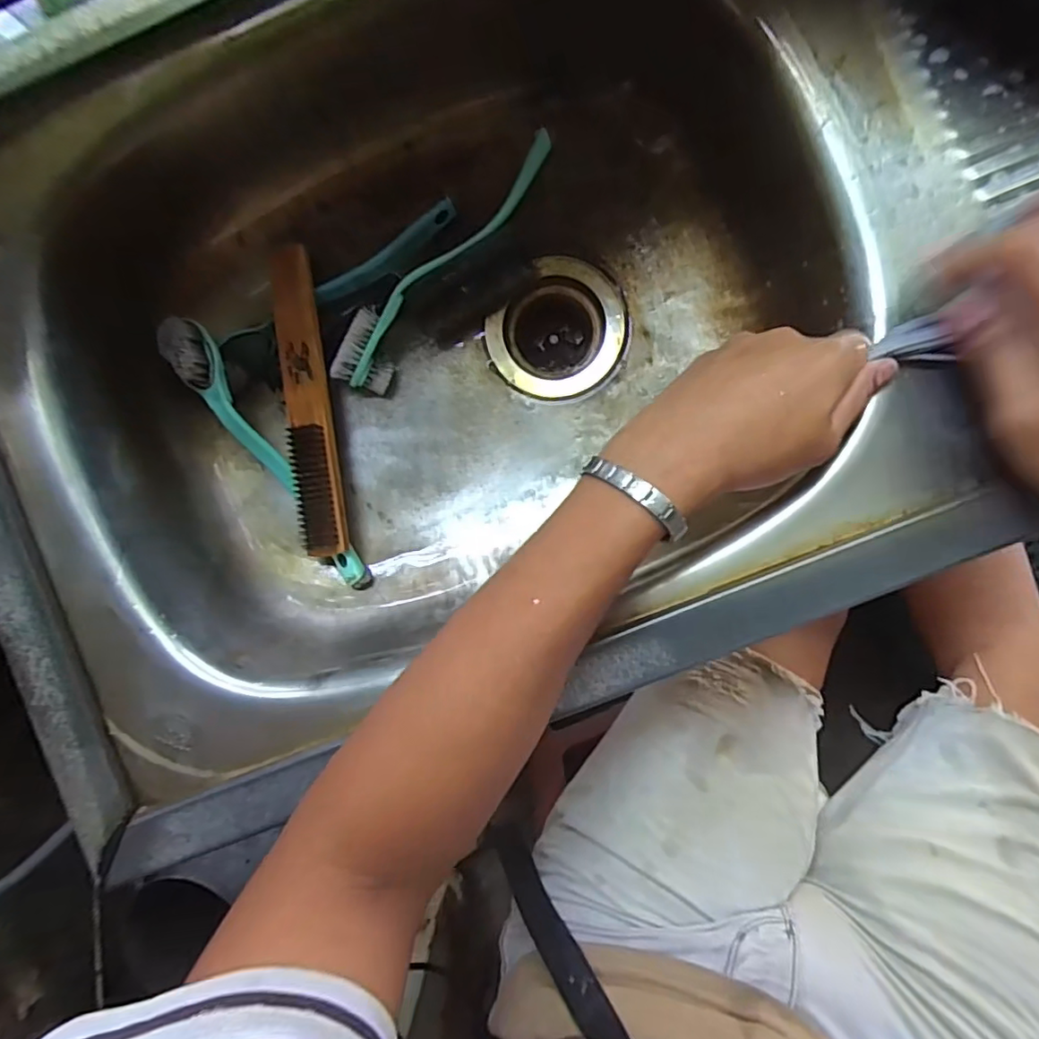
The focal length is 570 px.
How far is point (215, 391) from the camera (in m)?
0.405
